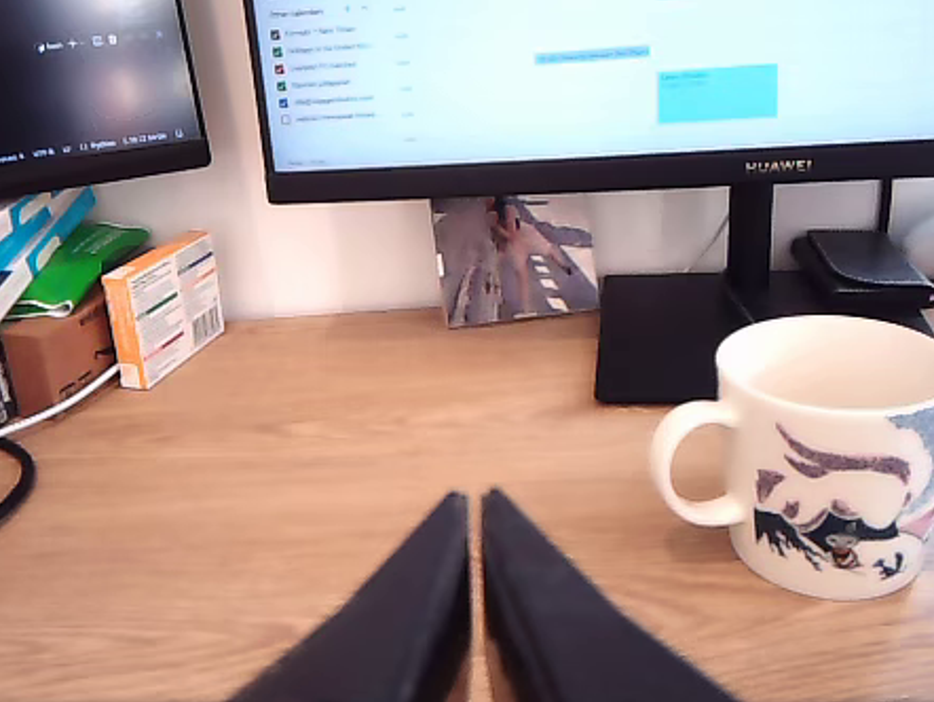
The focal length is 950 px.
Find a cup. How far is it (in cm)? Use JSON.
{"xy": [829, 455], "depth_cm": 30.8}
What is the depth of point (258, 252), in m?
0.633
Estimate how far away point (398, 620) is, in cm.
9.4
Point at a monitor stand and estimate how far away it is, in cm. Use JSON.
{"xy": [692, 333], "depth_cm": 53.6}
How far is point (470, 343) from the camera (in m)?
0.570
